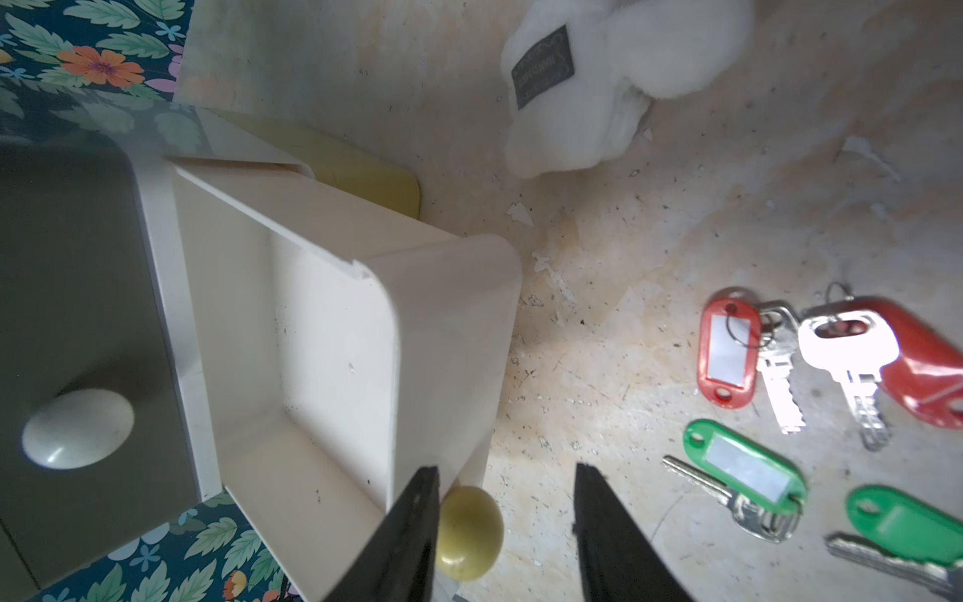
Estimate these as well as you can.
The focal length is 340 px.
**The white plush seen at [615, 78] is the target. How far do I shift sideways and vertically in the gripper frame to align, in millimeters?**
Right: 43 mm / up: 99 mm

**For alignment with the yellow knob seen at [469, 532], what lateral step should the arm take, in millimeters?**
Left: 11 mm

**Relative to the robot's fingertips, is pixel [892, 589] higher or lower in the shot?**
Lower

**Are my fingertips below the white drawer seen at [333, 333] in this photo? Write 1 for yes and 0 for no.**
1

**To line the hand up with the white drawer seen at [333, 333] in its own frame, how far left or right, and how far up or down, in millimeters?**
Left: 98 mm / down: 20 mm

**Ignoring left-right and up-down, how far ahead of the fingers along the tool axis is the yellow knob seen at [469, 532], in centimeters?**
1.2 cm

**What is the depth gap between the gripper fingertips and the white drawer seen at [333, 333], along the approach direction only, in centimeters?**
10.5 cm

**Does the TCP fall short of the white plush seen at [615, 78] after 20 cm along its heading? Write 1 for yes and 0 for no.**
0

